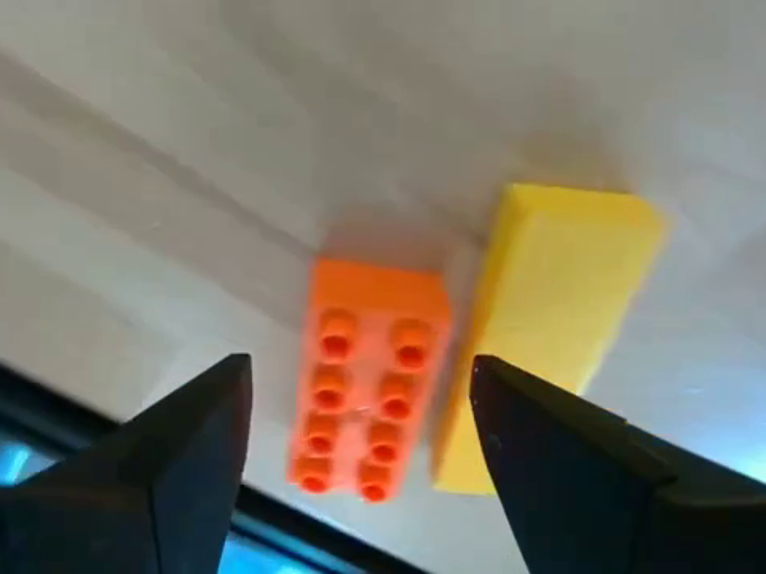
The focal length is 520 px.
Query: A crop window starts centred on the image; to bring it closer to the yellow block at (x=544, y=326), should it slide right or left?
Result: right
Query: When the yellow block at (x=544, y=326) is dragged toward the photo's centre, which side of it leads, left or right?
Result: left
